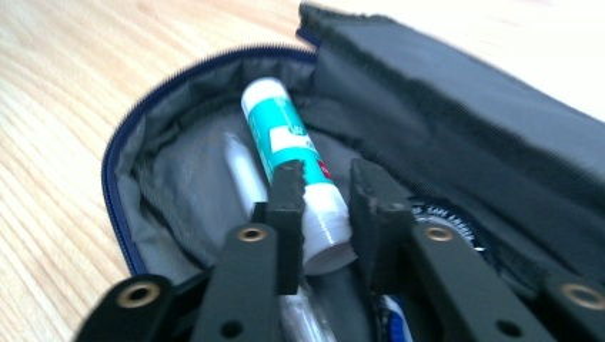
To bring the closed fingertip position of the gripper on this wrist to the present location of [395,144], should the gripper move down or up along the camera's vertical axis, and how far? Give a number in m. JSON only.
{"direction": "up", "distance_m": 0.019}

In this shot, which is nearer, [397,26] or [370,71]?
[370,71]

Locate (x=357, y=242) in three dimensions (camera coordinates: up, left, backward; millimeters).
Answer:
(-20, -16, -88)

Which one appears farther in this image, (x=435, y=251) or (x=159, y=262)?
(x=159, y=262)

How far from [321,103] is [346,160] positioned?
0.037 m

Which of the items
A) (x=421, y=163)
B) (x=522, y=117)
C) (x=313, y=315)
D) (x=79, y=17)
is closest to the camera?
(x=313, y=315)

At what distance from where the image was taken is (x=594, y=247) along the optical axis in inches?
3.97

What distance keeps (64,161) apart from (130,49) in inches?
4.19

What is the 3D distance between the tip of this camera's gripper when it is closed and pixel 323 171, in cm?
0.6

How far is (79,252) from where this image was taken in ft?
0.466

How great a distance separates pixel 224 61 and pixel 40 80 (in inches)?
6.20

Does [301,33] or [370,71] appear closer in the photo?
[370,71]

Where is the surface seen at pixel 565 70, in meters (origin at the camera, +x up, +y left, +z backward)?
(0.067, -0.177, -0.206)

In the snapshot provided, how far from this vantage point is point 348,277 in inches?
4.11

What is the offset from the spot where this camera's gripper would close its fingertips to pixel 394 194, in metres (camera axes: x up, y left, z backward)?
(0.000, -0.015, 0.033)

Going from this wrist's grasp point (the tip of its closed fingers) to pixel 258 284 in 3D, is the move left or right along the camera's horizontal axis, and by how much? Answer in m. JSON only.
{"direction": "left", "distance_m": 0.017}

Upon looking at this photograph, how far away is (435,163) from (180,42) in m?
0.207

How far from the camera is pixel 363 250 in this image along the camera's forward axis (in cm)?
8.4

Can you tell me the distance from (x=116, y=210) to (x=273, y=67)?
10.2 cm

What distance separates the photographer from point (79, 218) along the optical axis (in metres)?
0.152

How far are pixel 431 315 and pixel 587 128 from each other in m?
0.124

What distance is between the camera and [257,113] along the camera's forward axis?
14.3 centimetres

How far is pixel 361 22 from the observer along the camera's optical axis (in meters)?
0.182

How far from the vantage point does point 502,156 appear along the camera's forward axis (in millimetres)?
111

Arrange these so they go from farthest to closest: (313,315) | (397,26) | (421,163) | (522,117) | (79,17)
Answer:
(79,17) → (397,26) → (421,163) → (522,117) → (313,315)

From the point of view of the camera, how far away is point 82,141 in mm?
181

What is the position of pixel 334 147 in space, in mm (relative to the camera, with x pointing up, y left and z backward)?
(12, -17, -161)
